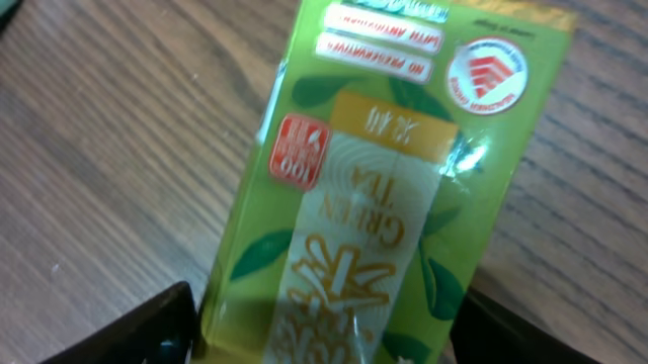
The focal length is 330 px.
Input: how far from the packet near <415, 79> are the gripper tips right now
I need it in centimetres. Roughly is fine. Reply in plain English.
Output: The packet near <415, 79> sits 7 centimetres from the gripper's fingertips.
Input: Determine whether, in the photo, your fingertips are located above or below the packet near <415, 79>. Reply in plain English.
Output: The fingertips appear below the packet near <415, 79> in the photo.
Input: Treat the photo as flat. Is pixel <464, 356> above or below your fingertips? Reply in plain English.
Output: Pixel <464, 356> appears below the fingertips in the photo.
